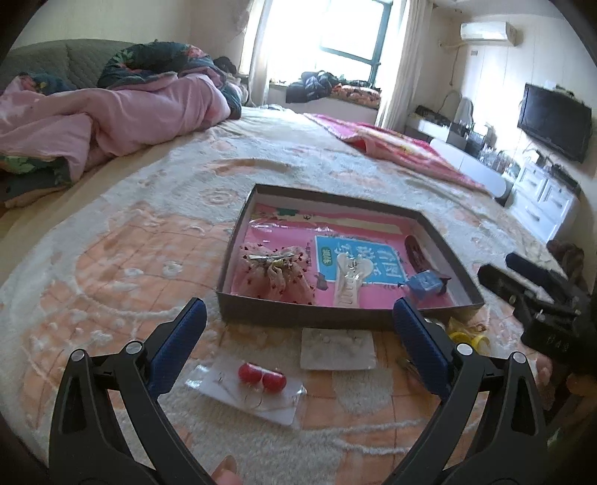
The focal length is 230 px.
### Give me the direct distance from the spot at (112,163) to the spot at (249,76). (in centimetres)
Around 220.8 cm.

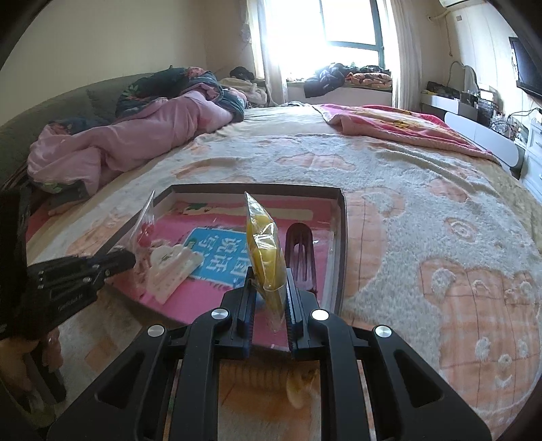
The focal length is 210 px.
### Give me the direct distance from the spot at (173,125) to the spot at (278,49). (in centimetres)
Around 211.5 cm.

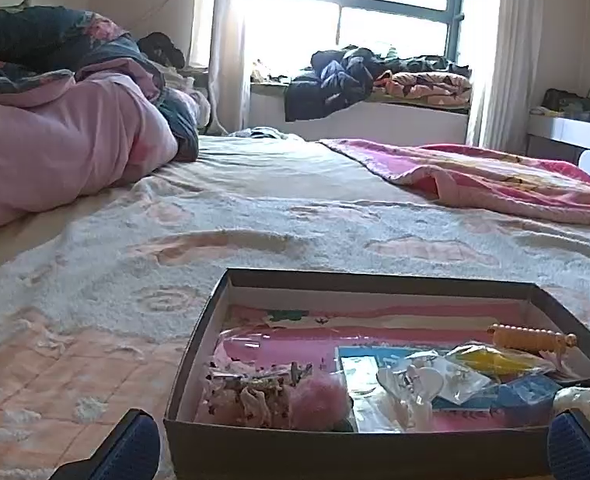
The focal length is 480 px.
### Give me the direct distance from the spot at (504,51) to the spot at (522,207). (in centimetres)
Around 229.4 cm.

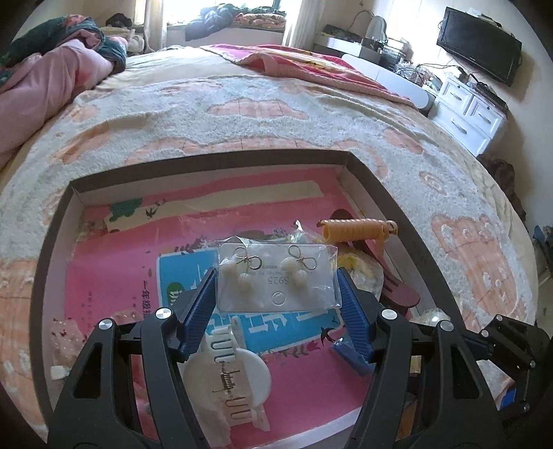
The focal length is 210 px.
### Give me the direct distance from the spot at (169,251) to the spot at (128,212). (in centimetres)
Around 6.6 cm.

